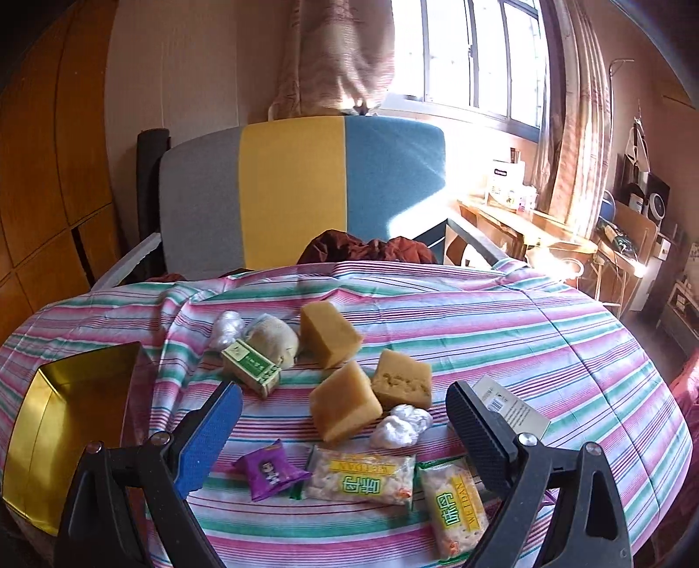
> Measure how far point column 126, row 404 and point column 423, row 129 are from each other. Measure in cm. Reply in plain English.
I'd say 110.2 cm.
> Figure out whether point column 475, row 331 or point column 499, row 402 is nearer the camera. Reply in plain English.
Looks like point column 499, row 402.
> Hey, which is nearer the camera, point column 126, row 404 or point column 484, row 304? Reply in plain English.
Point column 126, row 404 is nearer.
